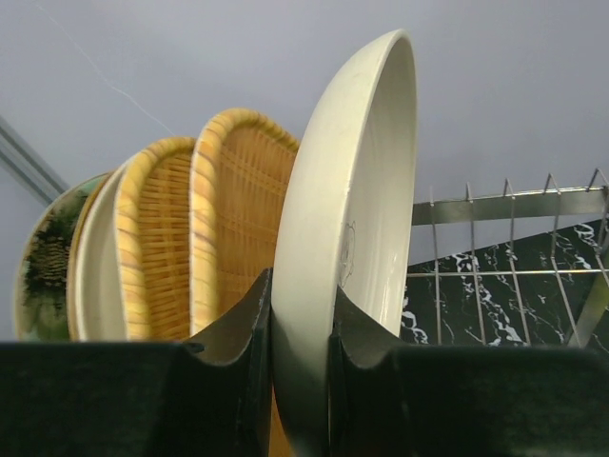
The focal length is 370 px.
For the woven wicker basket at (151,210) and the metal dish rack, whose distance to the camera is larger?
metal dish rack
